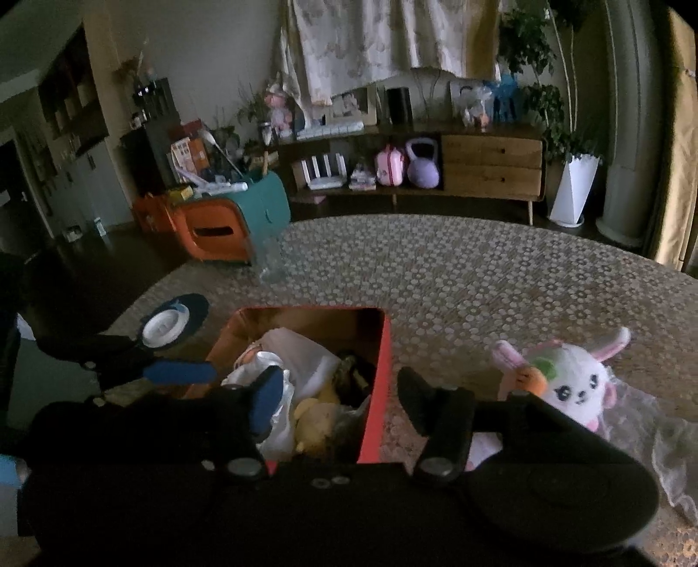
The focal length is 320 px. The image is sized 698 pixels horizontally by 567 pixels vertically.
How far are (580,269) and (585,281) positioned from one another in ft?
0.100

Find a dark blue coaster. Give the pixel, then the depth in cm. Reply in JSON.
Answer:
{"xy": [168, 325], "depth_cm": 47.0}

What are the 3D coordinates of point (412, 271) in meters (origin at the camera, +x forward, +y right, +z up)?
(0.478, 0.104, 0.039)

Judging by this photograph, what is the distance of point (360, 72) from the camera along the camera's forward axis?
4.685 feet

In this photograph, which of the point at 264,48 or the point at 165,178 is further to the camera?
the point at 165,178

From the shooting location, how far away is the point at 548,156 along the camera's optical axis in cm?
116.3

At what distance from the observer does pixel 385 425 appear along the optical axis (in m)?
0.292

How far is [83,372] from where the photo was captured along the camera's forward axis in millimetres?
136

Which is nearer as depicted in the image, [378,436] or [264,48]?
[378,436]

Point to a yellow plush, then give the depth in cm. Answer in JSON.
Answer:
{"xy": [318, 419], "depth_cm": 25.9}

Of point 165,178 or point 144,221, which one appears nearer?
point 165,178

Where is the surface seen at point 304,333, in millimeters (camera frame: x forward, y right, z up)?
(384, -46, -42)

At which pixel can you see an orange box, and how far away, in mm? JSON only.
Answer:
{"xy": [377, 384], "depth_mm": 264}

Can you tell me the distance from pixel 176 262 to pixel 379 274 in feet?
5.784

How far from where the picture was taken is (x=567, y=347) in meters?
0.212

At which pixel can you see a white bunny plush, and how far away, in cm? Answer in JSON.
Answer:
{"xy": [571, 384], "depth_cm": 19.4}

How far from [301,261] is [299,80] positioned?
154.5 cm

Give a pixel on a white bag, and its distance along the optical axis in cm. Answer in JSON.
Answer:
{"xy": [301, 358], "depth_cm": 31.8}

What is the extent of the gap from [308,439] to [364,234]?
0.423 meters

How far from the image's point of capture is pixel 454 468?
54 mm

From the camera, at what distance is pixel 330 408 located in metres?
0.264

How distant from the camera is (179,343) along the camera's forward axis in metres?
0.441

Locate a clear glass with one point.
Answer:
(272,262)
